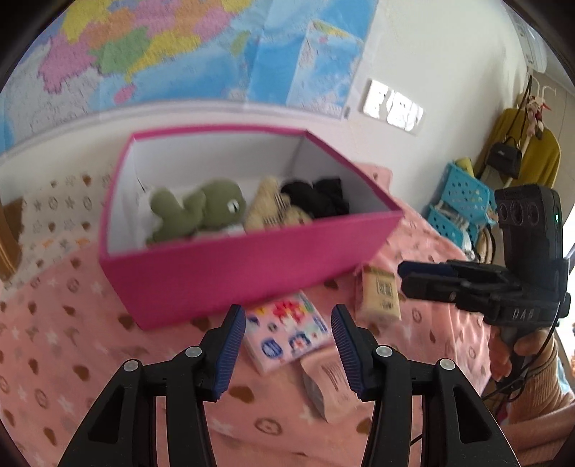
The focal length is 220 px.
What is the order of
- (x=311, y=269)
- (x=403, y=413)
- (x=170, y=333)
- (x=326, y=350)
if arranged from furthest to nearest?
(x=311, y=269) > (x=326, y=350) > (x=170, y=333) > (x=403, y=413)

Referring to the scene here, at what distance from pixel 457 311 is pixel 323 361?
0.253 m

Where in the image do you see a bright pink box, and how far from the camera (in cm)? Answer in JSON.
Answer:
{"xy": [251, 258], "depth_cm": 15.8}

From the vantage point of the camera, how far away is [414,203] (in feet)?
2.489

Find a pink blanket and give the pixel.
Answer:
(72, 345)

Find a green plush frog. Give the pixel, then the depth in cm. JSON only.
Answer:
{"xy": [201, 211], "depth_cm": 22.9}

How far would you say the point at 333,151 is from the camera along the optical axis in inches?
12.13

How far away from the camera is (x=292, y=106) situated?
1.098 ft

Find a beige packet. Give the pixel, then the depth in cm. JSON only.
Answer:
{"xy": [381, 298], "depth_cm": 23.5}

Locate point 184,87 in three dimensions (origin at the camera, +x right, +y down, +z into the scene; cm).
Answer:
(-15.5, -24.7, 23.4)

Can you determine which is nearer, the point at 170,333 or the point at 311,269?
the point at 170,333

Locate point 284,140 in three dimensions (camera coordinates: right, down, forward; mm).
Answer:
(-7, -194, 347)

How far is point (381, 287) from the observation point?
9.74 inches

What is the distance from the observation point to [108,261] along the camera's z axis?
0.097 m

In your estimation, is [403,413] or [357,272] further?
[357,272]

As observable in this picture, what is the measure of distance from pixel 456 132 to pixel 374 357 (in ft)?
3.019

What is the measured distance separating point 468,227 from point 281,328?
116.5cm

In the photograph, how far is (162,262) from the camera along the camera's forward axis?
4.74 inches

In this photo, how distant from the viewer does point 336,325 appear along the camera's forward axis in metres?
0.103

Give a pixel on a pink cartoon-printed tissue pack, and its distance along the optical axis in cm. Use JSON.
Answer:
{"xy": [287, 334], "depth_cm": 17.9}

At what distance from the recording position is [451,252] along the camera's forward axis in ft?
1.279

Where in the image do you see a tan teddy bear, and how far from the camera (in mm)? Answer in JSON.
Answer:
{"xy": [274, 211], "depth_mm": 261}

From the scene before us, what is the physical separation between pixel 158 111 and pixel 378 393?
0.393 m
